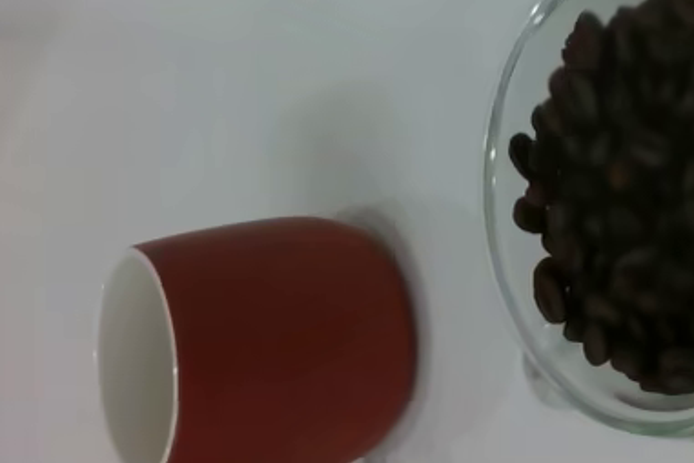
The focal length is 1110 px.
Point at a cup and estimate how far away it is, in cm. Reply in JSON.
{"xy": [257, 343], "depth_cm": 34.5}
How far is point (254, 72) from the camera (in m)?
0.488
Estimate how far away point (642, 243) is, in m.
0.207
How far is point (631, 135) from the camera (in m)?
0.210
